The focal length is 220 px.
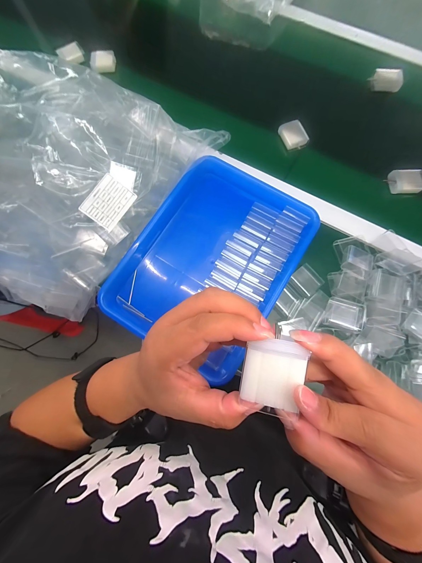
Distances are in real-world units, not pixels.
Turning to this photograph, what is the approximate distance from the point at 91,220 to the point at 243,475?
14.66 inches

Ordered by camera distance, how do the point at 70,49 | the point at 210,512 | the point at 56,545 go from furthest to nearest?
the point at 70,49 → the point at 210,512 → the point at 56,545

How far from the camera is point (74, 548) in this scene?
0.486 ft

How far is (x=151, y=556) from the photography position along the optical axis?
150mm

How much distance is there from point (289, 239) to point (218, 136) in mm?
230

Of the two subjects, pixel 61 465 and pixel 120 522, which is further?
pixel 61 465

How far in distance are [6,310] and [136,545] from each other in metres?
0.691

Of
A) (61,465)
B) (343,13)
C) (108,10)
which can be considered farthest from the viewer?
(108,10)

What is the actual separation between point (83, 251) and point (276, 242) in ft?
1.033

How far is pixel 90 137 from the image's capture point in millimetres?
317

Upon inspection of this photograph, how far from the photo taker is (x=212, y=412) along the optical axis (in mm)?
156

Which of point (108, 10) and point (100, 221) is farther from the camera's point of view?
point (108, 10)

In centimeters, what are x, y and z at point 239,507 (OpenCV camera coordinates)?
(2.7, 21.3, 20.7)

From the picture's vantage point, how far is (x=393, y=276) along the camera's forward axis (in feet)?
1.135

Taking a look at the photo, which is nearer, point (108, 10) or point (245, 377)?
point (245, 377)

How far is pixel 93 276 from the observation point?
14.96 inches

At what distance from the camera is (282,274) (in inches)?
13.93

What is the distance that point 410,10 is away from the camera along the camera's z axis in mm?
537

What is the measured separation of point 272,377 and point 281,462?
184mm

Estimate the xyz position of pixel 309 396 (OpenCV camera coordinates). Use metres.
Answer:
(0.061, 0.071, 0.135)

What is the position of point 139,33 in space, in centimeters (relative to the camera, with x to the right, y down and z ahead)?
(-31.4, -109.2, 96.4)

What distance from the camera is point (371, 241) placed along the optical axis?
378 mm

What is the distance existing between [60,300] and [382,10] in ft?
3.200
